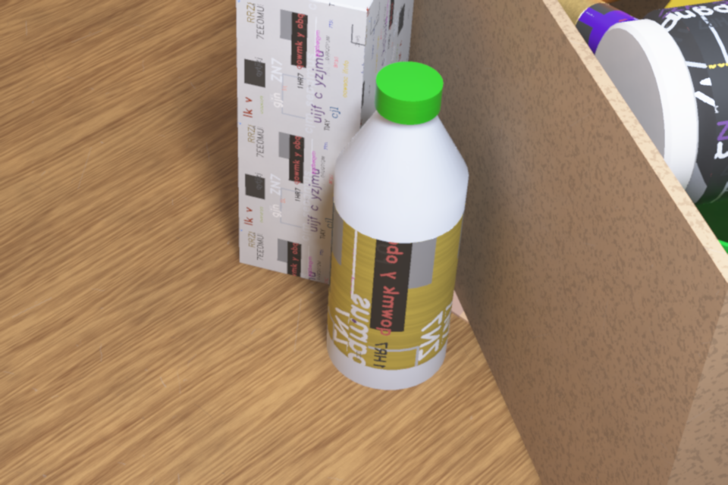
- Note to self: check how much farther point (409,54) is from the camera than point (486,156).
A: 20 cm B: 10 cm C: 6 cm
- B: 10 cm
- Note to self: check how much farther point (368,70) is from the camera than the jar at (678,89).
A: 11 cm B: 6 cm
- A: 11 cm
- Note to self: check how much farther point (70,53) is from the camera than the bottle at (396,236).
A: 27 cm B: 57 cm
- A: 27 cm
